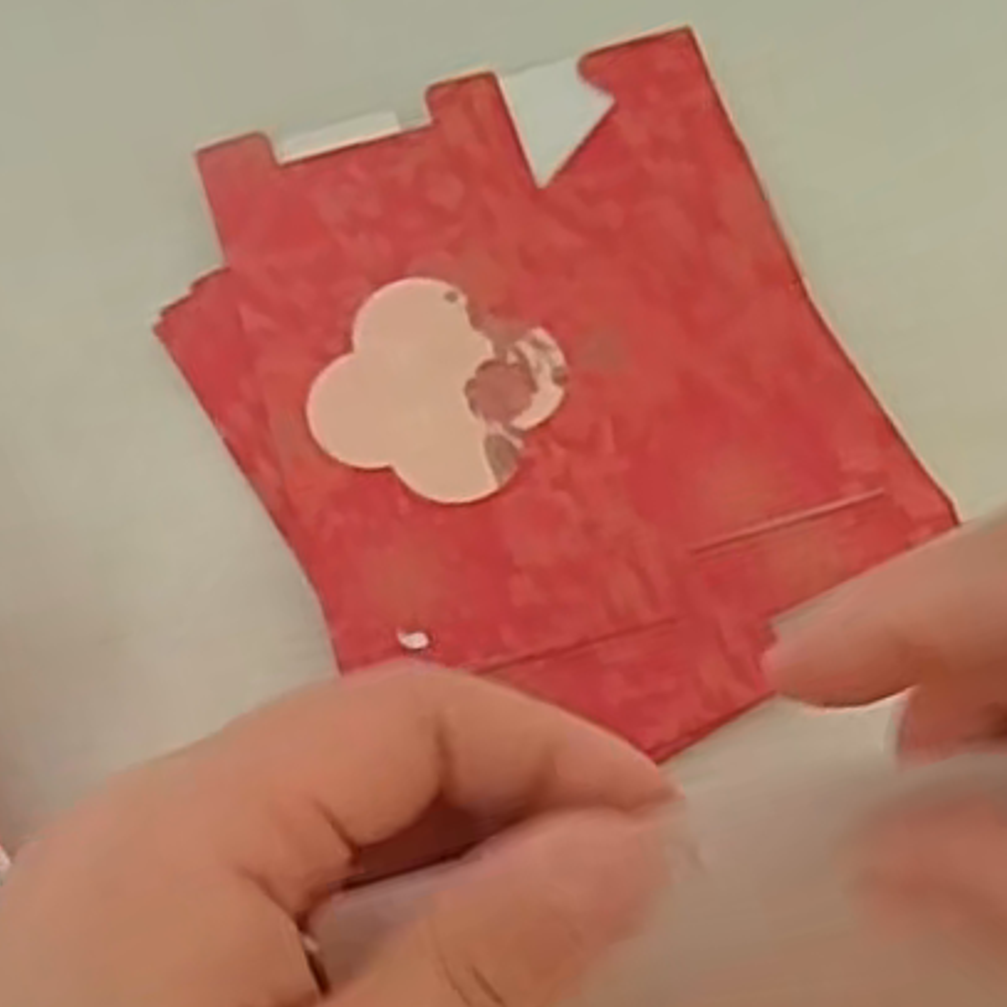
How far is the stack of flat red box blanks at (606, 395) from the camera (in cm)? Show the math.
Opposite edges: (389, 121), (723, 729)
Actual size ≈ 20.3 cm
Apparent size = sqrt((723 - 389)^2 + (729 - 121)^2) = 694 px
Focal length ≈ 1490 px
Depth = focal length * actual size / apparent size = 1490 * 20.3 / 694 = 43.6 cm
